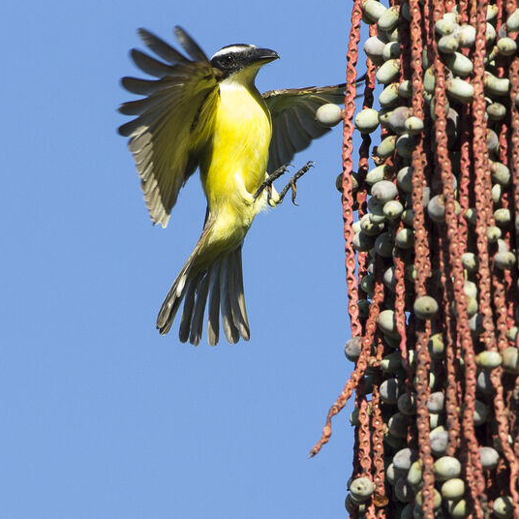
Operator: Work out how far the boat-billed flycatcher is from the camera's viewpoint.
A: 1.358 meters
B: 2.052 meters
Robot: A
Operator: From the viewpoint of this shot, is the spot at pixel (x=477, y=42) under 0.5 meters away?
A: Yes
B: No
Robot: B
Operator: Determine whether the spot at pixel (x=427, y=27) is positioned at a distance of less than 2.1 meters from the camera.
A: Yes
B: No
Robot: A
Operator: How far away from the viewer does the spot at pixel (x=474, y=193) sit?
A: 0.870 meters
B: 0.444 meters
Robot: A
